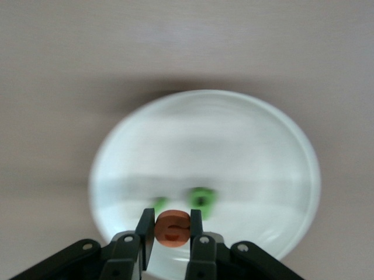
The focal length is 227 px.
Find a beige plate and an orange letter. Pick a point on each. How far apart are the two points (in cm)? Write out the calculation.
Beige plate: pixel (291, 146), depth ≈ 19.3 cm
Orange letter: pixel (173, 228), depth ≈ 14.9 cm
Gap in the image plane ≈ 11.2 cm
Depth gap = 19.3 - 14.9 = 4.4 cm
Distance = √(gap in the image plane² + depth gap²) = √(11.2² + 4.4²) = 12.0 cm
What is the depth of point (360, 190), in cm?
22.4
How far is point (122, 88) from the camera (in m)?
0.195
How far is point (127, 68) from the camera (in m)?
0.189
